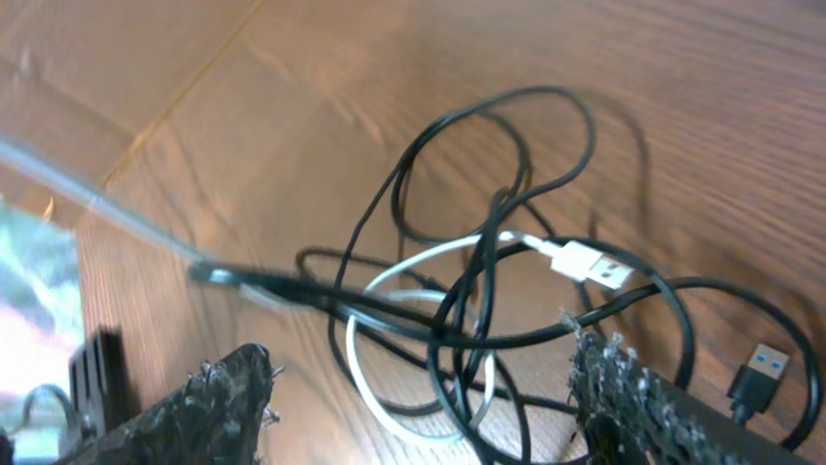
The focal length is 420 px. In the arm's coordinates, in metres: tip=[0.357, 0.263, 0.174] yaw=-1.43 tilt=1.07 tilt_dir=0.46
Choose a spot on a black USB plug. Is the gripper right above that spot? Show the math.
Black USB plug: at (755, 382)
Where the gripper would land: (575, 446)
Gap right in the picture ≈ 0.088 m
Gap up in the picture ≈ 0.023 m
Picture right, in the arm's axes = (cos(yaw), sin(yaw)) = (cos(-1.43), sin(-1.43)) = (0.140, -0.990)
Picture up, in the arm's axes = (-sin(yaw), cos(yaw)) = (0.990, 0.140)
Move = gap right × picture right + gap up × picture up = 0.088 × (0.140, -0.990) + 0.023 × (0.990, 0.140) = (0.035, -0.084) m
New position = tip + move = (0.357, 0.263) + (0.035, -0.084) = (0.392, 0.179) m
Distance to move = √(0.035² + (-0.084)²) = 0.091 m
Lined up (within 0.02 m)? 0.091 ≥ 0.02, so no
